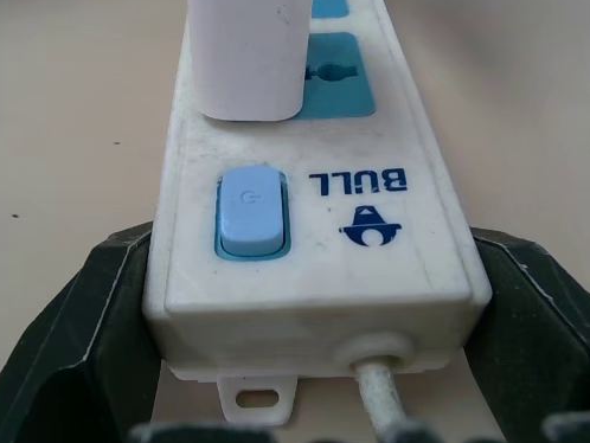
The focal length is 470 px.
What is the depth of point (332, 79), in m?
0.11
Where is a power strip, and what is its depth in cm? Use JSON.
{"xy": [374, 274], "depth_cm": 7.4}
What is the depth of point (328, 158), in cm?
8.9
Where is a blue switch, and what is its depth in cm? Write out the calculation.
Location: (251, 206)
Endpoints: (218, 212), (283, 209)
Span in the image = sqrt((283 - 218)^2 + (212 - 209)^2) = 65 px
Actual span ≈ 1.1 cm
Distance from the camera = focal length * actual span / span in the image = 470 * 1.1 / 65 = 8.0 cm
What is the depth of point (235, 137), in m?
0.09
